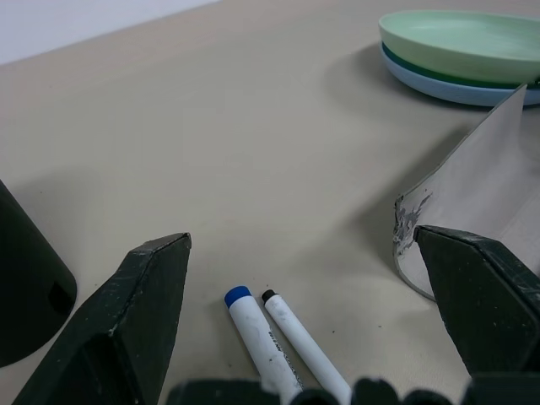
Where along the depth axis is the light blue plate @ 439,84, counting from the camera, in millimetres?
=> That's 260 millimetres.
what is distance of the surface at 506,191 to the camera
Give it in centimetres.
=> 20.0 centimetres.
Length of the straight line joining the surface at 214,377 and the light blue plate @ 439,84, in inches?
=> ~10.2 inches
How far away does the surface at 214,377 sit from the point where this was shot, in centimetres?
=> About 13.1 centimetres from the camera.
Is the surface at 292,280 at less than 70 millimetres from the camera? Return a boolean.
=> False
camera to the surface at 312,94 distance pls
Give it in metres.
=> About 0.304 metres.
